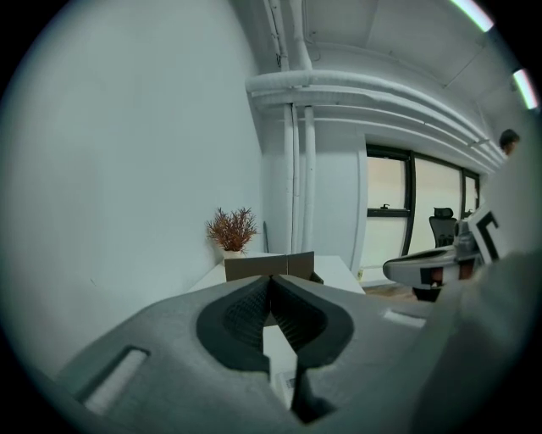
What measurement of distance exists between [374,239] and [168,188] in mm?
2122

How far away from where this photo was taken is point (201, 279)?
1.495 feet

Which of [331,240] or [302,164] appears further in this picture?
[331,240]

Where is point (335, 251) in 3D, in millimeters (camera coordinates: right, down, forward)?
(744, 411, 1337)

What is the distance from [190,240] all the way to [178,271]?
0.122 m

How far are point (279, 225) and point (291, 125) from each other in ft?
3.331

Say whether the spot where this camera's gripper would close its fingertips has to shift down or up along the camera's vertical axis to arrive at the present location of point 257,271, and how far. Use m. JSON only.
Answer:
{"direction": "down", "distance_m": 0.091}

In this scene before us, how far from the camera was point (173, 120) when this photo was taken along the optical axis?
0.298m

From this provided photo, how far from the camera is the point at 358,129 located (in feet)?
3.529

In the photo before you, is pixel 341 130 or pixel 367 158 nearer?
pixel 341 130

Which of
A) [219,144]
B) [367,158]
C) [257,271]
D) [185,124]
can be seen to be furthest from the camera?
[367,158]

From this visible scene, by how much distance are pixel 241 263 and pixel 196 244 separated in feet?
0.881

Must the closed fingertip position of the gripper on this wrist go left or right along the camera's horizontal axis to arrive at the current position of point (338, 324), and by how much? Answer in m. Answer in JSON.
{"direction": "right", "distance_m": 0.022}

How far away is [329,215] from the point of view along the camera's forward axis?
128.4 centimetres

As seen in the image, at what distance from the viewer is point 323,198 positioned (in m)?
1.267

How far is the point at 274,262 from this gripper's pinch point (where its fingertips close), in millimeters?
222

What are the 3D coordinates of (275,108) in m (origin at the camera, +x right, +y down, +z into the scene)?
(0.055, -1.099, 1.088)

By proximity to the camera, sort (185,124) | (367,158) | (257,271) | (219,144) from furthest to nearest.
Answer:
(367,158) → (219,144) → (185,124) → (257,271)

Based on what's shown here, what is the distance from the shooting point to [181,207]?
38.8 cm

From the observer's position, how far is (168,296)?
30.2cm

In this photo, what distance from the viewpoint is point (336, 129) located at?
112.6cm

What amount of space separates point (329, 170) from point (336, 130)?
0.466 meters

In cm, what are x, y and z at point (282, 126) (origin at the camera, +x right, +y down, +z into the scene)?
(13.1, -95.8, 122.3)

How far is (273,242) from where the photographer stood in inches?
57.23

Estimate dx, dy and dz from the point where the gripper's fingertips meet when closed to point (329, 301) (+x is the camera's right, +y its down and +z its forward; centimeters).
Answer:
(2.4, -0.6, -5.1)

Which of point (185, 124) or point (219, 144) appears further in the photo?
point (219, 144)

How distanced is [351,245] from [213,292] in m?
1.577
